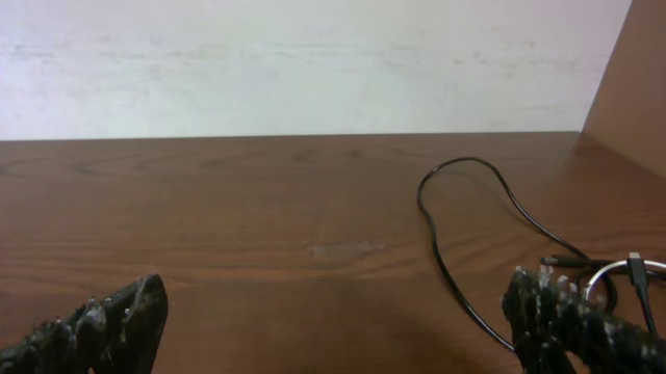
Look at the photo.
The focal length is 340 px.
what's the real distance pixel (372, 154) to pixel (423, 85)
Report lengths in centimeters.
~16.4 cm.

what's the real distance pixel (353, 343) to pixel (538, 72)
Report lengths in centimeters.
~59.6 cm.

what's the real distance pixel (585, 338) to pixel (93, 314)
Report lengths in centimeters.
~10.1 cm.

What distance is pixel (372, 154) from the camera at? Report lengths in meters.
~0.561 m.

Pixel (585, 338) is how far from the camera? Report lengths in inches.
~2.5 in.

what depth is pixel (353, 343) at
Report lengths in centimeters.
~26.8 cm.

